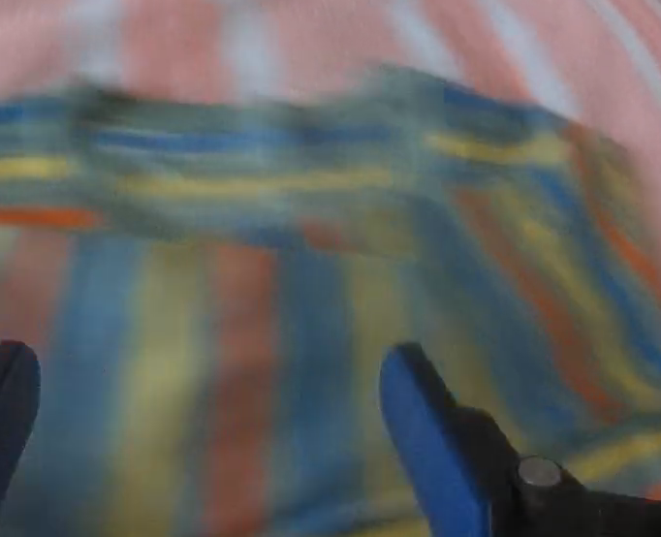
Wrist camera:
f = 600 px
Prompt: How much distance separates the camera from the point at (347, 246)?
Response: ~24.8 centimetres.

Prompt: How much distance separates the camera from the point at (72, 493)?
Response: ~16.8 centimetres.

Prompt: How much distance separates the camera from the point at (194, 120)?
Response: ~26.4 centimetres.

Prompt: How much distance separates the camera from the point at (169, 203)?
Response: ~23.6 centimetres.

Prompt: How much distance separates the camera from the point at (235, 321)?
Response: ~21.6 centimetres.

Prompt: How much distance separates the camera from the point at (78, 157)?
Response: ~23.5 centimetres.

